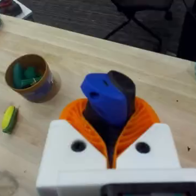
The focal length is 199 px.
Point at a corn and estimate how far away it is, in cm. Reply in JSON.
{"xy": [10, 118], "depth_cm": 63.6}
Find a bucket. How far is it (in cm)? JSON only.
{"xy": [30, 77], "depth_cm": 67.8}
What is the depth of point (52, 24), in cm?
224.2
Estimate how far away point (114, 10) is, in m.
2.243
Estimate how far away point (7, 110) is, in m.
0.656
